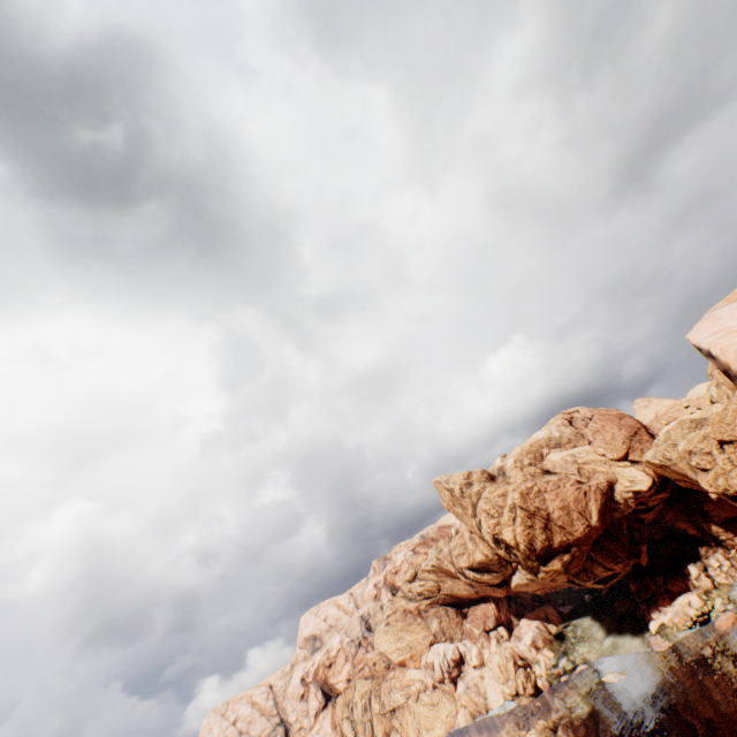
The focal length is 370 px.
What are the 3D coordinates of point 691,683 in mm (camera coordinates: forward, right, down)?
(51031, 44732, 43616)

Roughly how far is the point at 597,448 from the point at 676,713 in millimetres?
42223

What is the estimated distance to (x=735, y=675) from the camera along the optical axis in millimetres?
47562

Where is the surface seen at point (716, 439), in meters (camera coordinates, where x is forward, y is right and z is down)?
(49.09, 46.41, 9.44)

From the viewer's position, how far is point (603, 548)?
7119cm

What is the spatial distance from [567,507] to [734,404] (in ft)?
98.4

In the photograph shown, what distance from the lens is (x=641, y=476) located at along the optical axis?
71250 mm

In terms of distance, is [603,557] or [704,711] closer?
[704,711]

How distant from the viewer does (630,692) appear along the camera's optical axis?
57.1 metres

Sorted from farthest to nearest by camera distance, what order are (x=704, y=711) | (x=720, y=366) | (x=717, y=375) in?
(x=717, y=375) → (x=704, y=711) → (x=720, y=366)

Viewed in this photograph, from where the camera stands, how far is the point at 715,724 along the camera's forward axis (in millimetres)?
41844

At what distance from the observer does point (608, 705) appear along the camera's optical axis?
57.2m

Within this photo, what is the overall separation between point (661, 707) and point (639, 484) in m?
33.8

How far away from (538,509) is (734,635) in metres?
30.6

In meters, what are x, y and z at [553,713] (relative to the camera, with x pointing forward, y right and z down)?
(64.31, 32.26, 60.19)

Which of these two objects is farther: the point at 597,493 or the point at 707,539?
the point at 707,539

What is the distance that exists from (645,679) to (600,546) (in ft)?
65.1

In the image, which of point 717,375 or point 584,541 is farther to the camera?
point 584,541

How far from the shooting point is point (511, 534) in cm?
6875

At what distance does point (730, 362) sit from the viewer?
7.20m

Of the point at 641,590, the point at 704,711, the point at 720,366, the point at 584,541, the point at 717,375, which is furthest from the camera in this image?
the point at 641,590

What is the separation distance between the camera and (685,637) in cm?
6316

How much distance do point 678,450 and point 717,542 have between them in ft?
106
